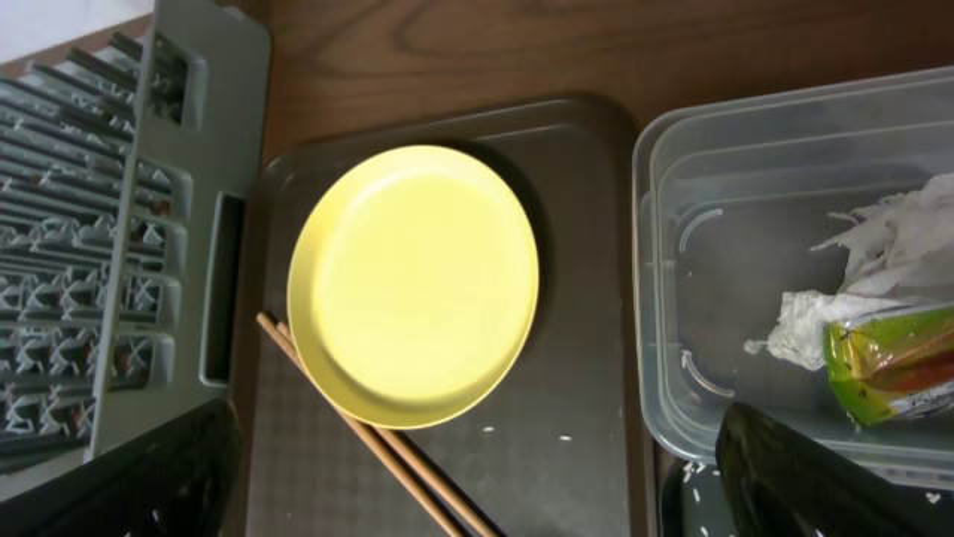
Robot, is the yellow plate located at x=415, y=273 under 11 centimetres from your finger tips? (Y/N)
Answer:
N
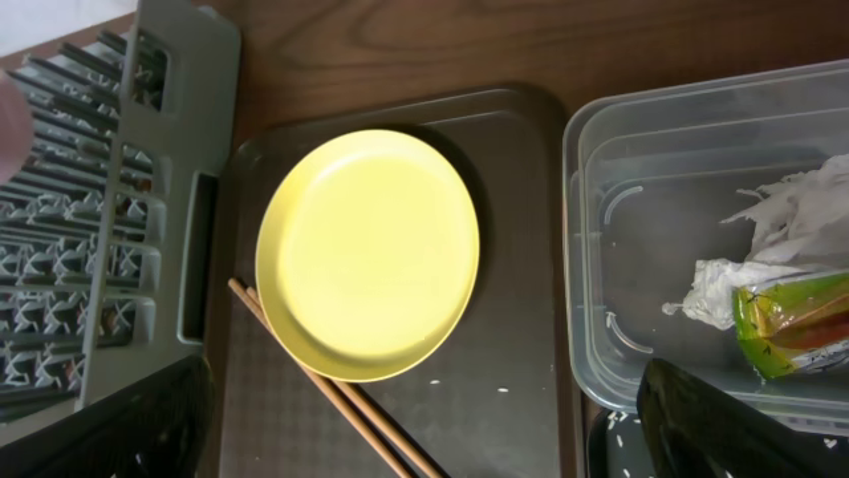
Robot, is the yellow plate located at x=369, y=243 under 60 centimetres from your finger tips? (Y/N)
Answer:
Y
